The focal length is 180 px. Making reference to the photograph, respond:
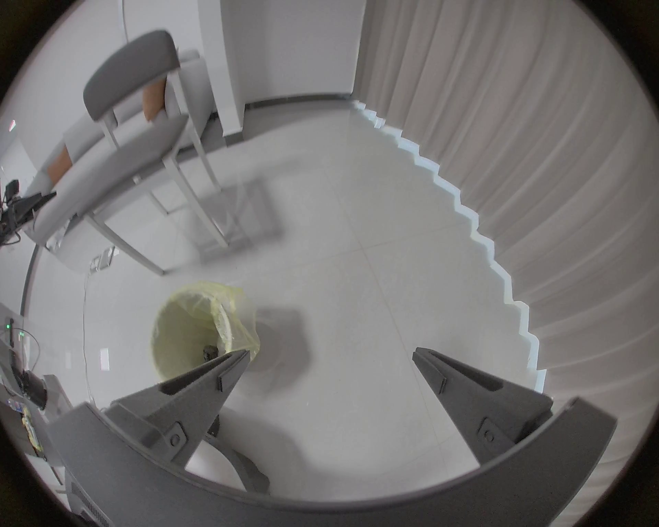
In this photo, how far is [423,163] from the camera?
101.1 centimetres

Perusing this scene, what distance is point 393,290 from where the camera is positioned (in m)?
0.628

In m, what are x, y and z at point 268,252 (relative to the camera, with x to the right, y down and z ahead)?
(-0.234, -0.045, 0.665)

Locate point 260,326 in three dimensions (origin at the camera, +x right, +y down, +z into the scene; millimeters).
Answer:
(-228, 205, 549)

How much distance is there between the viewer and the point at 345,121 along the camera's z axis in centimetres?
122.0

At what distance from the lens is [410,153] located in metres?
1.062

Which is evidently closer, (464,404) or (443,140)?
(464,404)

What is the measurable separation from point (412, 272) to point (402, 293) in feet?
0.334

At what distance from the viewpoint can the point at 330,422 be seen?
42.9cm

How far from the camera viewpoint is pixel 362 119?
1.261 m

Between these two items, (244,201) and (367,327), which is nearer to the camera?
(367,327)

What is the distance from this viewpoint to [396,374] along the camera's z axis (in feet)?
1.648

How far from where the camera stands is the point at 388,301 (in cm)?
60.9

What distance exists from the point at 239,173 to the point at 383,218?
814 millimetres

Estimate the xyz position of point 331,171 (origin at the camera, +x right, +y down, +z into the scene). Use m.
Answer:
(0.012, -0.500, 0.895)

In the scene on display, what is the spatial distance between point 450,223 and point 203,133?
1970mm

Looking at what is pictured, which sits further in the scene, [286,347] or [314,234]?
[314,234]

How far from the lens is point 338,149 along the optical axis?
100.4cm

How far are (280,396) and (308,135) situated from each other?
4.738ft

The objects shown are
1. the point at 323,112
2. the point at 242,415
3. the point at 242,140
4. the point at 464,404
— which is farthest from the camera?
the point at 323,112

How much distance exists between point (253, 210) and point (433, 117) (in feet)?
3.837

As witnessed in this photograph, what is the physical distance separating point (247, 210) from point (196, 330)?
552mm

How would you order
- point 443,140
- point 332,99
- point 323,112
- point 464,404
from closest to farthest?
point 464,404 < point 443,140 < point 323,112 < point 332,99
